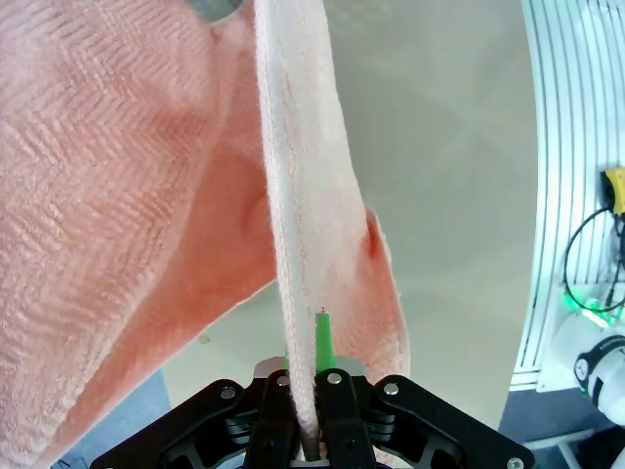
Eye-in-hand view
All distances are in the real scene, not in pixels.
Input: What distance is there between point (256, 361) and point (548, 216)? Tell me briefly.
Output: Roughly 568mm in a straight line.
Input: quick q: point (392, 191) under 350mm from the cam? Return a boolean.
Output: false
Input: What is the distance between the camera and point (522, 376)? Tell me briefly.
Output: About 612mm.
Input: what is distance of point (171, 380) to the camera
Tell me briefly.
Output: That's 579mm.
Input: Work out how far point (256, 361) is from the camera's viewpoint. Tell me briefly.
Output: Close to 533mm.
